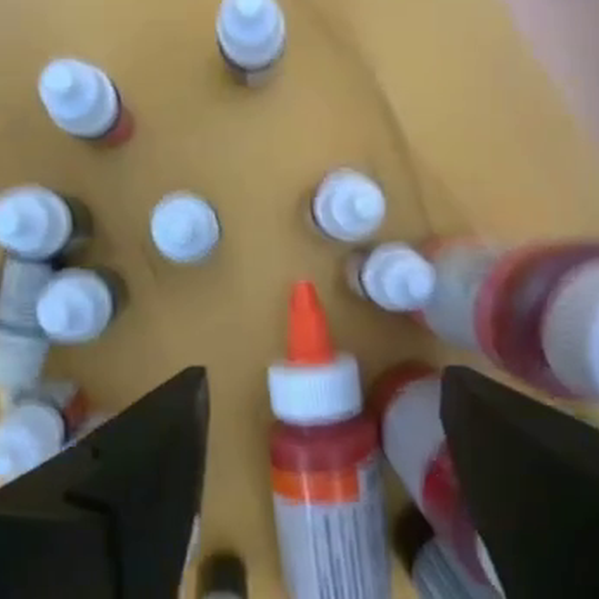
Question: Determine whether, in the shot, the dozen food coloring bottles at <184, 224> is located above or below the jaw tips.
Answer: In the shot, the dozen food coloring bottles at <184, 224> is above the jaw tips.

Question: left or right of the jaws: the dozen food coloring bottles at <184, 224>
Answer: Left, that's it.

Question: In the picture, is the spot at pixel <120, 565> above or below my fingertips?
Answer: In the picture, the spot at pixel <120, 565> is below the fingertips.

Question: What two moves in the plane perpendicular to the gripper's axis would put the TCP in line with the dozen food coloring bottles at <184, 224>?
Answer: Move the gripper 1.3 in to the left and 0.9 in up.

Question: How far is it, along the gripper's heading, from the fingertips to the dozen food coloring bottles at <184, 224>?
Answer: Estimated 1.5 in.

